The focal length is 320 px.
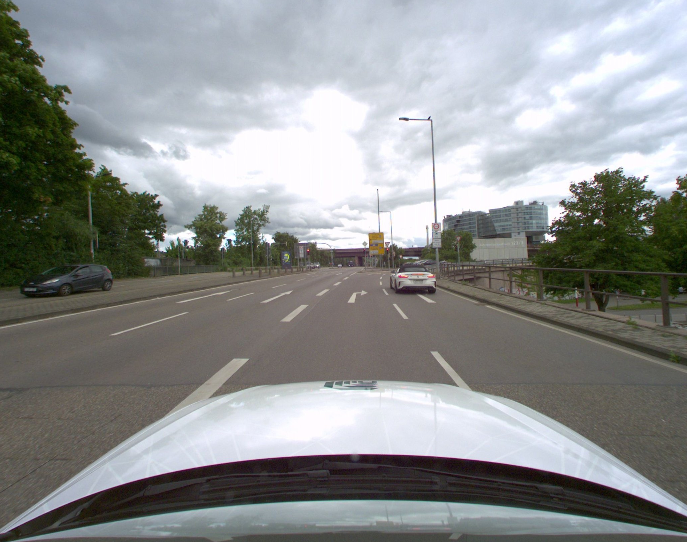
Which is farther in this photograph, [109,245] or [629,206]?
[109,245]

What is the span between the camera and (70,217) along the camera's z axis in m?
22.7

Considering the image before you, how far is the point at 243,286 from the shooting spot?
2026 centimetres

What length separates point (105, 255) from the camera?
1019 inches

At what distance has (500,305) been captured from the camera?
10392 mm

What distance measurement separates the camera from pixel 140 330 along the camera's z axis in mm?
7377

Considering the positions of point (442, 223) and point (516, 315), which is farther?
point (442, 223)

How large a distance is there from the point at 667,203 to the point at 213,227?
49.1 meters

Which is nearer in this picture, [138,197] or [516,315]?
[516,315]

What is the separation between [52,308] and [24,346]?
5.32 metres

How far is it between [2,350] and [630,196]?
33.8m

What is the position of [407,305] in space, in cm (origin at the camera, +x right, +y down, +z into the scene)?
(217, 115, 1100)

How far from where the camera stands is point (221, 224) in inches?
2023

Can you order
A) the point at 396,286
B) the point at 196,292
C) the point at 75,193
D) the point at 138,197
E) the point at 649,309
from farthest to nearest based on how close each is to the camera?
the point at 649,309
the point at 138,197
the point at 75,193
the point at 196,292
the point at 396,286

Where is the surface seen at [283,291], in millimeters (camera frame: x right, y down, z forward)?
(-3052, 1016, 16576)

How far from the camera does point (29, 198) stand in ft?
64.7

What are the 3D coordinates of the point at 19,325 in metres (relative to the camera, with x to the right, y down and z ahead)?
(-8.02, 1.32, 8.13)

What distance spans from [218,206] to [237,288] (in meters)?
35.8

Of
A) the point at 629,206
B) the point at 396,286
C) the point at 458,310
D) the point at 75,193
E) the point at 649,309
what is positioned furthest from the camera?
the point at 649,309

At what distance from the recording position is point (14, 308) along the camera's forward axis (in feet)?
34.4

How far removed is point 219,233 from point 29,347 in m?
47.8

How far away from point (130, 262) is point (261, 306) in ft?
78.4

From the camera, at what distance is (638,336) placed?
5698 millimetres
